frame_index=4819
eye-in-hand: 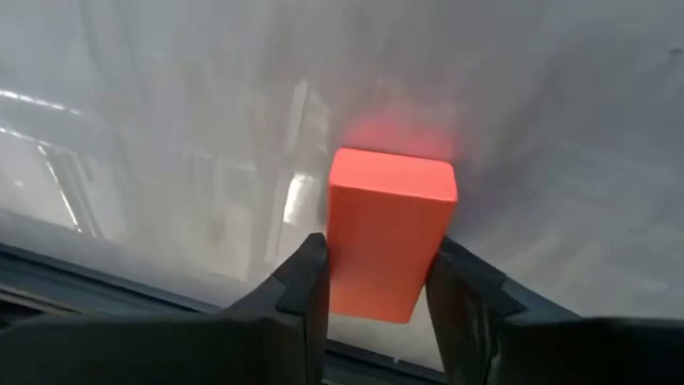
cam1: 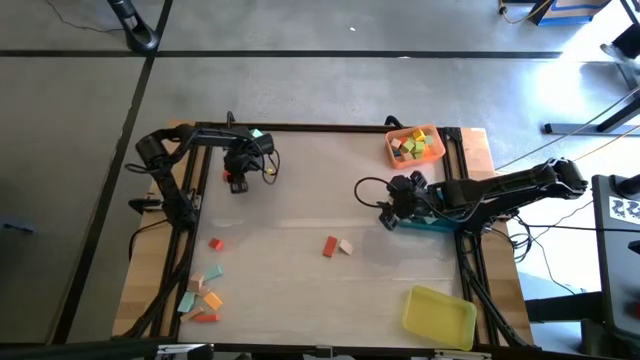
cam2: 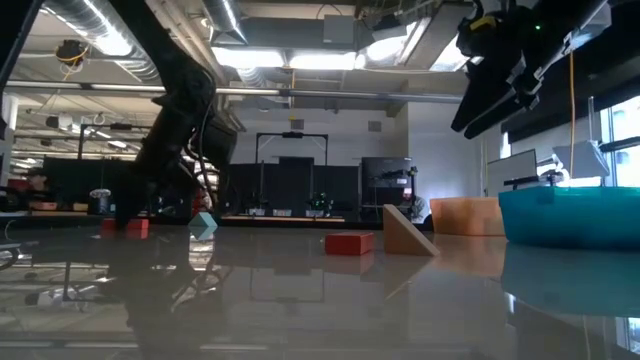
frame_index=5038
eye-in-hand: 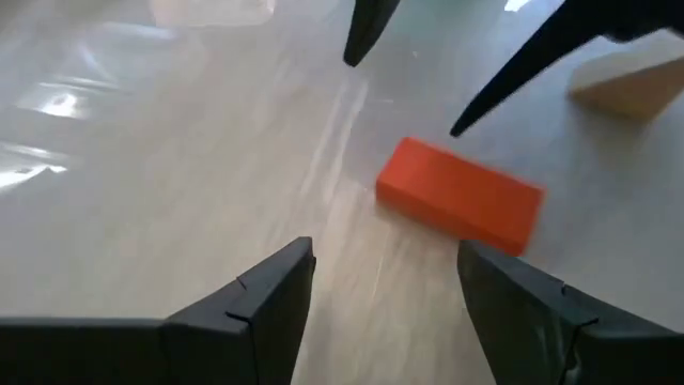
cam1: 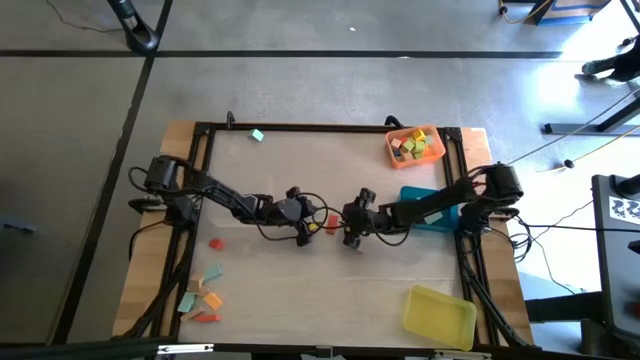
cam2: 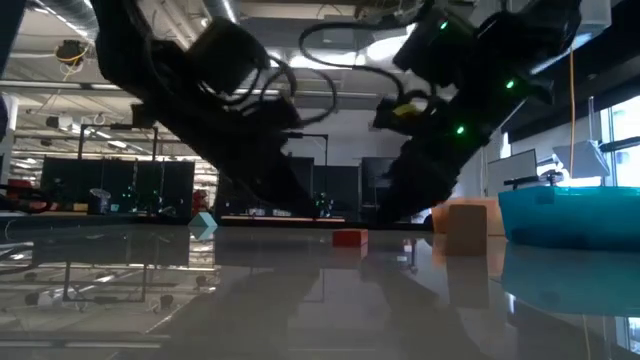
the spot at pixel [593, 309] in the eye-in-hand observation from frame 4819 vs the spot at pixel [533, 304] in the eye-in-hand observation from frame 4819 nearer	The spot at pixel [533, 304] in the eye-in-hand observation from frame 4819
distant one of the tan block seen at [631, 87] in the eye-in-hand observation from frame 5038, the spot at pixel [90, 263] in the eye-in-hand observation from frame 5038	The tan block seen at [631, 87] in the eye-in-hand observation from frame 5038
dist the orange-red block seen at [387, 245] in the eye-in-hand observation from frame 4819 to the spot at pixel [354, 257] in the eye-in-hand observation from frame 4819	10mm
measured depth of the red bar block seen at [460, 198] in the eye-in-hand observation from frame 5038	135mm
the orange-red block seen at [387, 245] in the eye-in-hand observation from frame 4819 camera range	87mm
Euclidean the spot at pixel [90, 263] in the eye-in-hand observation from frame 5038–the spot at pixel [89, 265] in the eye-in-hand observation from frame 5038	1mm
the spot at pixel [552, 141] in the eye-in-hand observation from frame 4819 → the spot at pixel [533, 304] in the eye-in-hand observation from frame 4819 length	32mm
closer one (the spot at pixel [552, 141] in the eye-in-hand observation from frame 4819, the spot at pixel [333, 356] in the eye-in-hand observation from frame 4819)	The spot at pixel [552, 141] in the eye-in-hand observation from frame 4819
